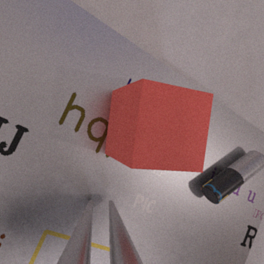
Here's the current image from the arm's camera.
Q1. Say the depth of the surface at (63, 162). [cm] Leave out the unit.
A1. 10.6

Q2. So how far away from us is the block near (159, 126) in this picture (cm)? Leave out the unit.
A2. 8.7

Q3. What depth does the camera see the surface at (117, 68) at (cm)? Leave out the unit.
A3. 11.6

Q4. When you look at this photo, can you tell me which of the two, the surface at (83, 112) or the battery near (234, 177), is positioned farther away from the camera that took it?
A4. battery near (234, 177)

